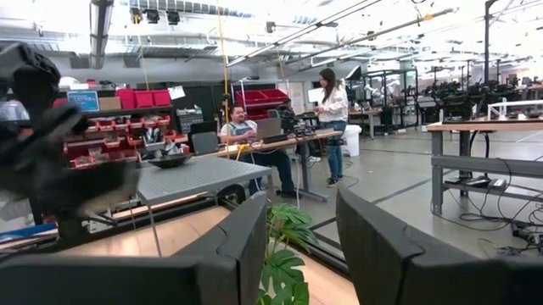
camera range to the spot at pixel 489,185 - 2.30 m
depth gap the spot at pixel 241,75 vs the spot at pixel 502,191 - 2.60 m
est. distance the spot at pixel 241,75 to the spot at pixel 390,71 - 2.74 m
